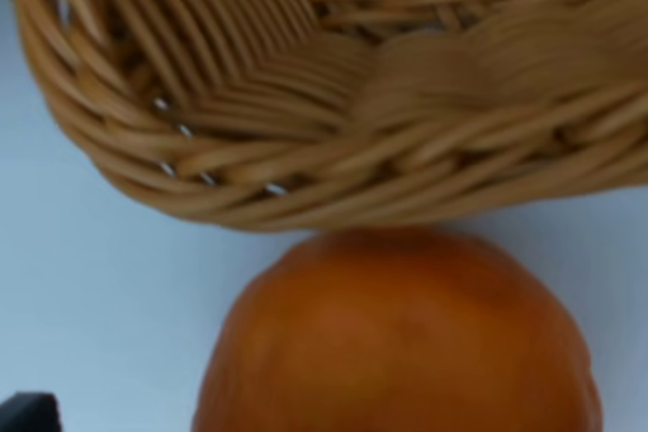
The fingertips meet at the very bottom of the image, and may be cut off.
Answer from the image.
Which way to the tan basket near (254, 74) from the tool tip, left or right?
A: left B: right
A
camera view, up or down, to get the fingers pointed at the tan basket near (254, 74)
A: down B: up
B
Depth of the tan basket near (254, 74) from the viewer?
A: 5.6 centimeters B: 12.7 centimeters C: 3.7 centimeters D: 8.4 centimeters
B
